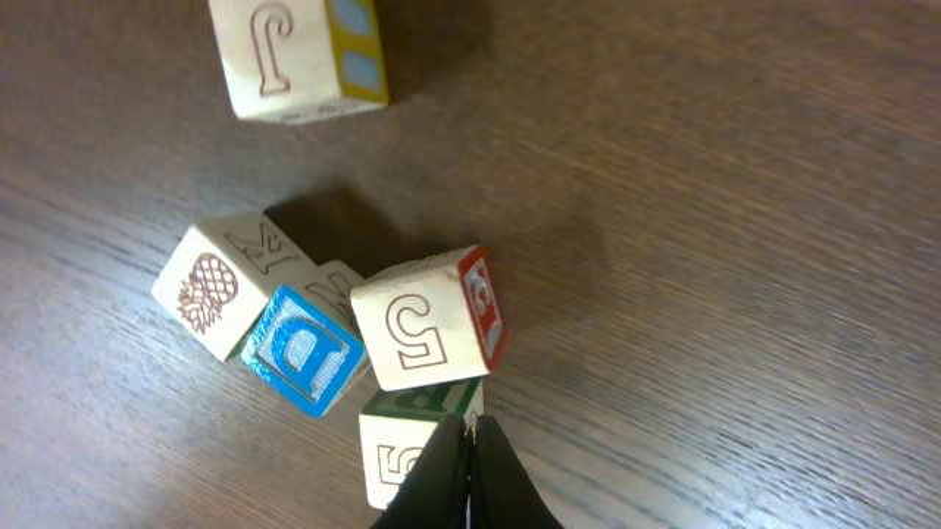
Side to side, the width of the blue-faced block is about 3 cm.
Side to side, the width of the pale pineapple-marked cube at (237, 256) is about 4 cm.
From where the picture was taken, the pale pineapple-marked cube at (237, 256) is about 13 cm away.
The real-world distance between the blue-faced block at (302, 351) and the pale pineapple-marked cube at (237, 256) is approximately 3 cm.
